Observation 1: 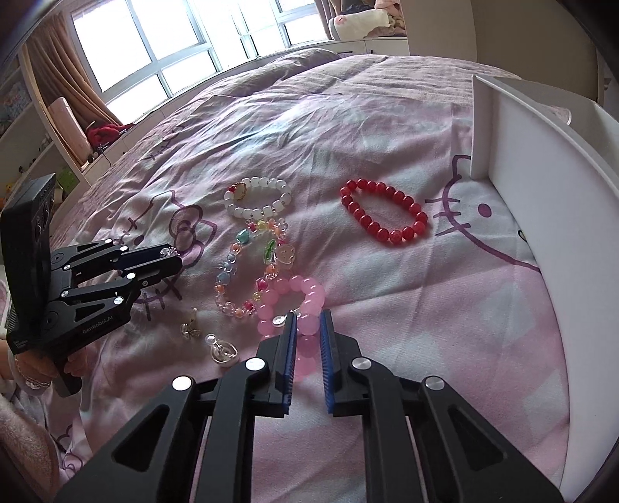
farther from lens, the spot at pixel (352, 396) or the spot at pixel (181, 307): The spot at pixel (181, 307)
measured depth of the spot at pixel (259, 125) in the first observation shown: 32.1 cm
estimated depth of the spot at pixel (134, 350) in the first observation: 16.2 cm
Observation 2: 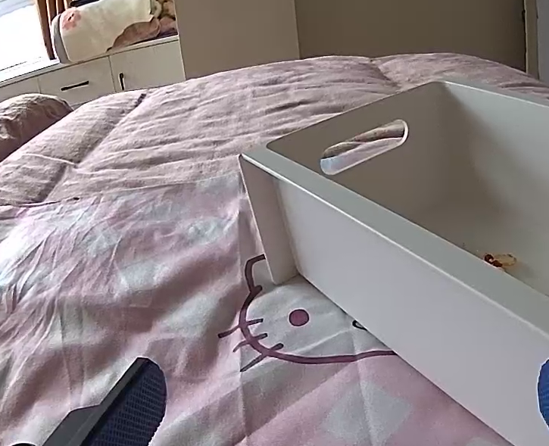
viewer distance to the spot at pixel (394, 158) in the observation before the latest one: 20.7 cm
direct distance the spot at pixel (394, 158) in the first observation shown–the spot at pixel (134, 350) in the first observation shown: 30.7 cm
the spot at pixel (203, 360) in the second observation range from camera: 27.6 cm
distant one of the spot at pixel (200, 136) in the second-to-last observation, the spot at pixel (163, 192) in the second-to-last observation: The spot at pixel (200, 136) in the second-to-last observation
